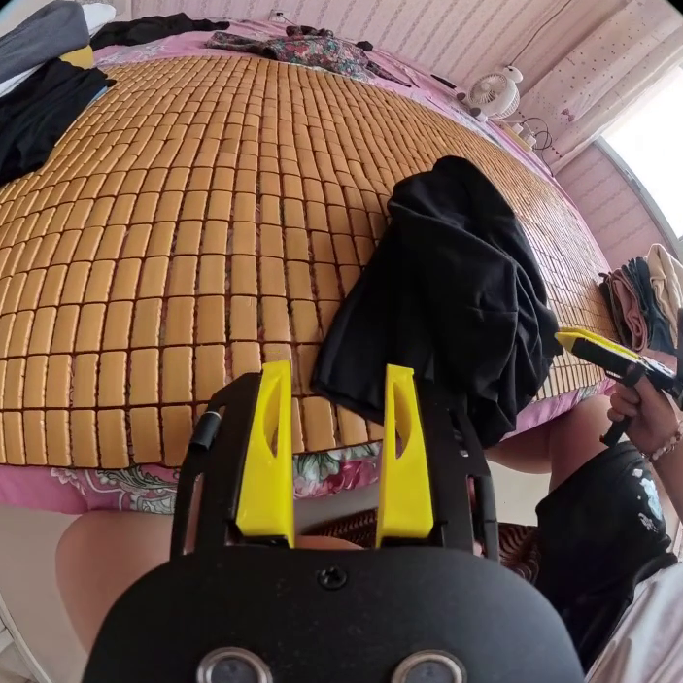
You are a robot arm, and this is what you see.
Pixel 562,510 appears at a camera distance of 12.2 inches.
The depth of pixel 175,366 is 7.2 inches.
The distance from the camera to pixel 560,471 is 15.4 inches.
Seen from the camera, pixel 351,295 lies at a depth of 10.3 inches.
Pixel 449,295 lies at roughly 9.2 inches from the camera.
